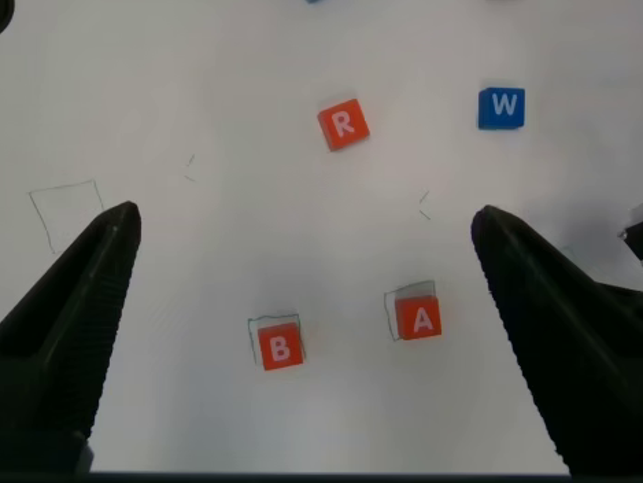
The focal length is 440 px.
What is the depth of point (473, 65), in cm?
35.2
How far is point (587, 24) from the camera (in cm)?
35.9
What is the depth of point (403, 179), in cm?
35.0
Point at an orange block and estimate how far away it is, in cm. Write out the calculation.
Position in the image: (281, 336)
Edges: (277, 325), (285, 367)
Size in the image = √((285 − 277)² + (367 − 325)²) = 43 px
Physical size ≈ 3.2 cm
Depth = focal length × physical size / size in the image = 440 × 3.2 / 43 = 32.7 cm
